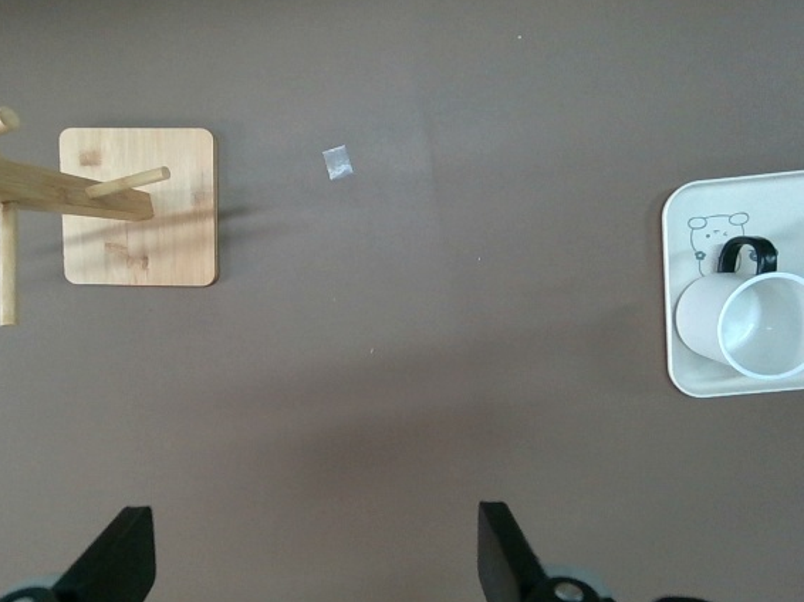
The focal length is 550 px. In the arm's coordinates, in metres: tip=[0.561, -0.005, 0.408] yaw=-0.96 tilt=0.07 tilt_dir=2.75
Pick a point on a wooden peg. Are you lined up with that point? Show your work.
Wooden peg: at (0, 121)
Where the gripper would land: (366, 318)
Offset right in the picture ≈ -0.144 m
Offset up in the picture ≈ 0.136 m
Picture right, in the arm's axes = (cos(yaw), sin(yaw)) = (cos(-0.96), sin(-0.96)) = (0.574, -0.819)
Picture up, in the arm's axes = (-sin(yaw), cos(yaw)) = (0.819, 0.574)
Move = offset right × picture right + offset up × picture up = -0.144 × (0.574, -0.819) + 0.136 × (0.819, 0.574) = (0.029, 0.196) m
Goal = tip + move = (0.561, -0.005) + (0.029, 0.196) = (0.590, 0.191) m
Distance to move = √(0.029² + 0.196²) = 0.198 m
Lined up (within 0.02 m)? 0.198 ≥ 0.02, so no
